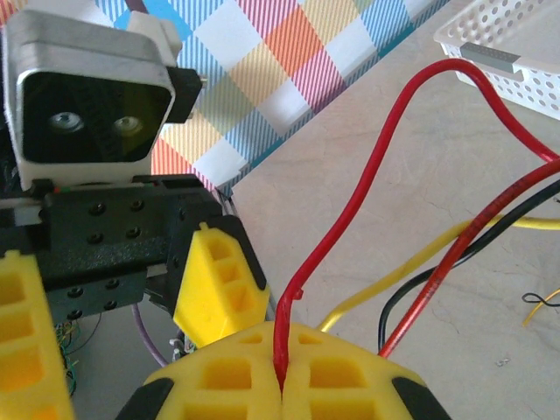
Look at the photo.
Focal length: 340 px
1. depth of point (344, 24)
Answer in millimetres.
648 mm.
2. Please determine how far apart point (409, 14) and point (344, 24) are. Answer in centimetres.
14.3 cm.
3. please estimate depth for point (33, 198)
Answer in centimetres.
13.3 cm.
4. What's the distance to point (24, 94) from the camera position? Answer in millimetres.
90 mm.
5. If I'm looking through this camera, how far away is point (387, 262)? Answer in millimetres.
392 mm.
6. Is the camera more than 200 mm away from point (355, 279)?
Yes.
